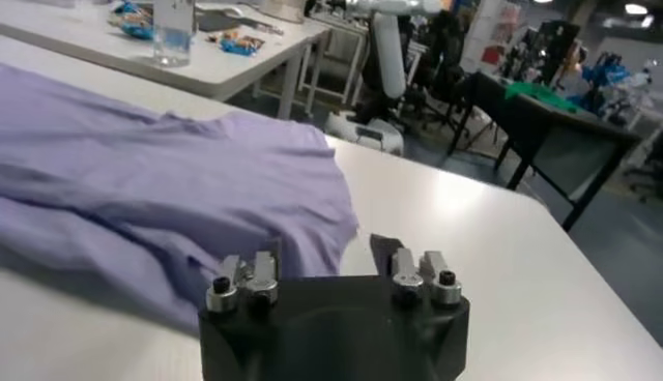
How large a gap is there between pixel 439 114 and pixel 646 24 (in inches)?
172.28

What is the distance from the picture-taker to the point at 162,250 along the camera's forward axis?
26.8cm

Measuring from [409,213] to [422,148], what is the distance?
2897 mm

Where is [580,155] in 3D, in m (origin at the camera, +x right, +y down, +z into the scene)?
(1.582, -0.249, 2.194)

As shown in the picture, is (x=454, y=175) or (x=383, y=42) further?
(x=383, y=42)

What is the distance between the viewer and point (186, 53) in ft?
2.290

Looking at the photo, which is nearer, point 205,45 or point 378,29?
point 205,45

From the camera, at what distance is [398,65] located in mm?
2114

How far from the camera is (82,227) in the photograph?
0.271 meters

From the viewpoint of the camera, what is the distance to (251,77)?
0.871m

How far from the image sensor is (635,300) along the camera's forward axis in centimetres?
192.7

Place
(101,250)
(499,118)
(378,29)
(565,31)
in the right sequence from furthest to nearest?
(565,31) > (499,118) > (378,29) > (101,250)

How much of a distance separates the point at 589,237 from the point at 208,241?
294.7cm

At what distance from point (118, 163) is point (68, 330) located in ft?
0.658

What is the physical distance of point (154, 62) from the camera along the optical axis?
66.9 centimetres

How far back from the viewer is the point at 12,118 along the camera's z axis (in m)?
0.372

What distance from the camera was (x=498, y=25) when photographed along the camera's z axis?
4.461m

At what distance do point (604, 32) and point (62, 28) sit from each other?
7.381 metres

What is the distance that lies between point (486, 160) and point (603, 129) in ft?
4.661

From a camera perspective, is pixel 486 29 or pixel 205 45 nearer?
pixel 205 45

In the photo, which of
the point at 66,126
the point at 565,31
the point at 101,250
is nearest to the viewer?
the point at 101,250

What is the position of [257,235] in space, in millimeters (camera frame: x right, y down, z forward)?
(-69, 36, 304)

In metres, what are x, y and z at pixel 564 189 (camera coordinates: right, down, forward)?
(1.534, -0.030, 2.283)
